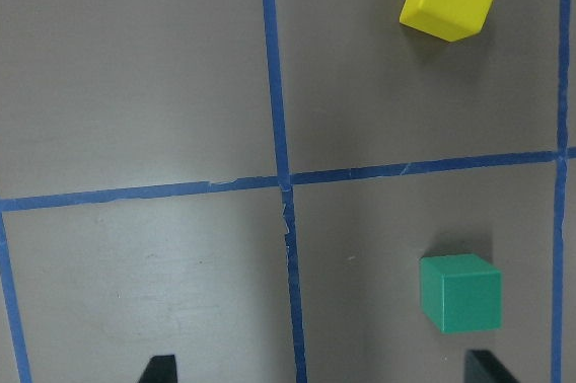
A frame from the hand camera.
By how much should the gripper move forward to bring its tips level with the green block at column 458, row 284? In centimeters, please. 20.3
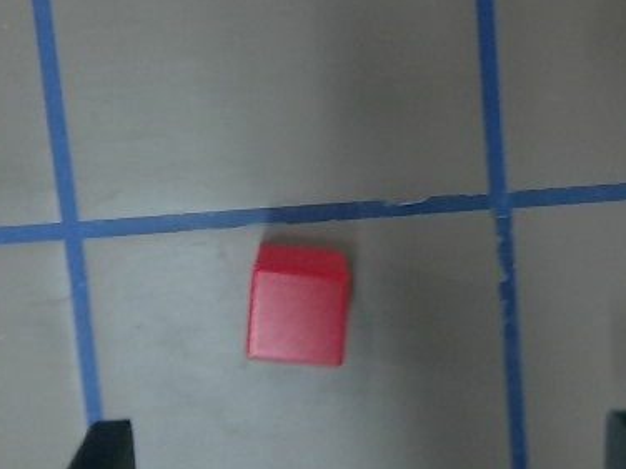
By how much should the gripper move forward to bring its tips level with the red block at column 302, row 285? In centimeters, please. 21.8
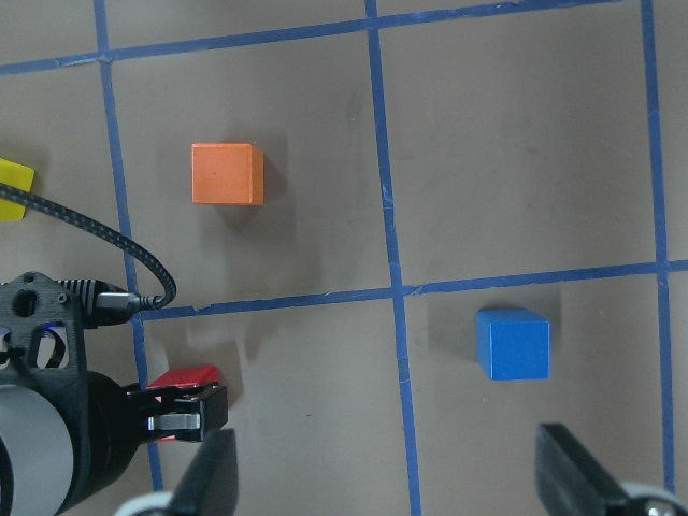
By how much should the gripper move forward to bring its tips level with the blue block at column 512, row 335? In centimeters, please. 24.5
